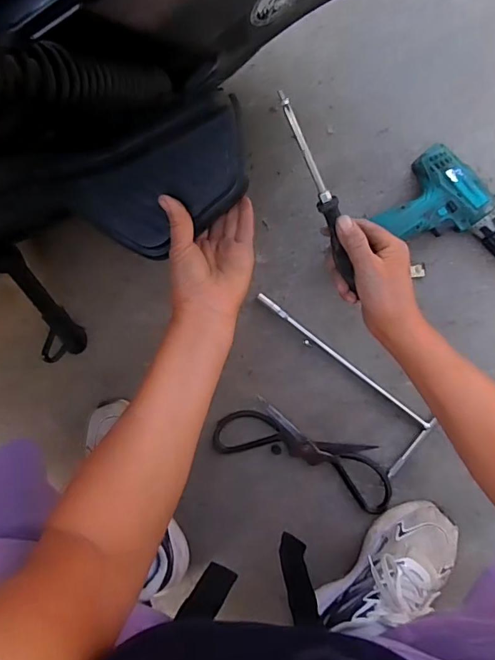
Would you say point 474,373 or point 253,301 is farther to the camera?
point 253,301

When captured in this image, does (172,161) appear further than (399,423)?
No

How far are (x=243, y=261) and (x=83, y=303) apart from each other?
0.322 meters

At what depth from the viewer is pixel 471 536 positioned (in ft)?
2.066

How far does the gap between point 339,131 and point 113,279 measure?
38.5 centimetres

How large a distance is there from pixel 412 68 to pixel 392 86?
0.036 meters

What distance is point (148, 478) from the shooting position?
1.143ft

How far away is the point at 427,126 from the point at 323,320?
30.9cm

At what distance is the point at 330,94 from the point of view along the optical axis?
24.91 inches

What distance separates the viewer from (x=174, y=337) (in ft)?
1.293

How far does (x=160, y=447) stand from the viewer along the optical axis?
0.359 meters

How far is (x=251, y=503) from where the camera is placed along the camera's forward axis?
0.645 metres

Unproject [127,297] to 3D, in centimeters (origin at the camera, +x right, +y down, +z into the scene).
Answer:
(-17.7, -4.8, 65.8)

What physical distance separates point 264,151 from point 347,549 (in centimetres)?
56.0

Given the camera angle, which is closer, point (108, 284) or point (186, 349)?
point (186, 349)

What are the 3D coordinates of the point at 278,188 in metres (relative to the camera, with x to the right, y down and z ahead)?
(0.043, -0.204, 0.644)

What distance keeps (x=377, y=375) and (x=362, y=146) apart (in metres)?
0.321

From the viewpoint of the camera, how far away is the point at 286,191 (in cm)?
64.6

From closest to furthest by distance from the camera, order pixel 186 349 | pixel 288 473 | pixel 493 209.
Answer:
1. pixel 186 349
2. pixel 493 209
3. pixel 288 473

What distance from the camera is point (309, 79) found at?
630mm

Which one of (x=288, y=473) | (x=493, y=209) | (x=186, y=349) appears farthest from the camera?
(x=288, y=473)

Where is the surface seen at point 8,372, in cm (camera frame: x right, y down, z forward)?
(-34.4, 6.0, 63.9)

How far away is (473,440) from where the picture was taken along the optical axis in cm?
40.7
